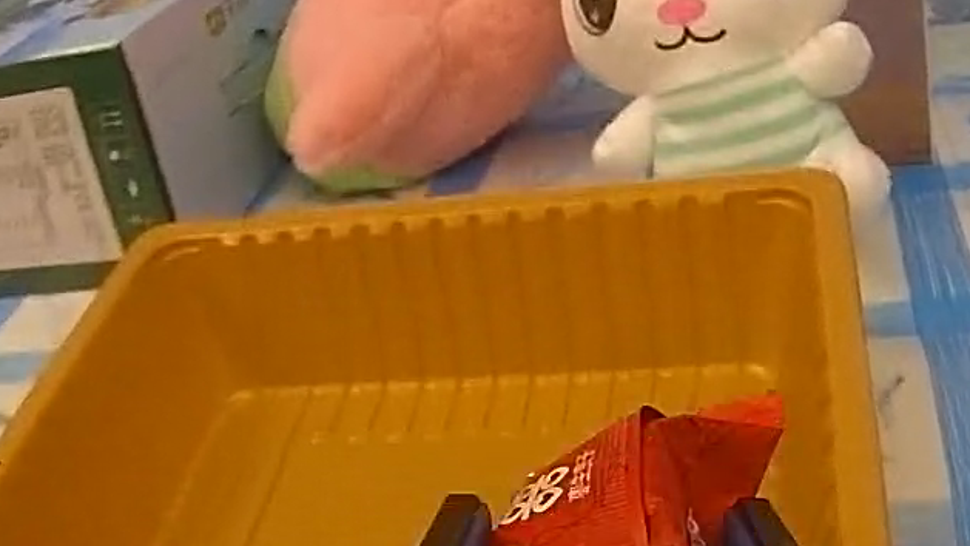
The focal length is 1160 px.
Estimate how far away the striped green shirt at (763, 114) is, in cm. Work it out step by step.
True size ≈ 7.3 cm
Endpoints: (655, 124), (836, 109)
Size in the image = √((836 − 655)² + (124 − 109)²) = 182 px
Distance = focal length × true size / size in the image = 1160 × 7.3 / 182 = 46.5 cm
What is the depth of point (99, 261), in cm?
54.9
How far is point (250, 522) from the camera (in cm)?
38.7
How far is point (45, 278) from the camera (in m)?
0.56
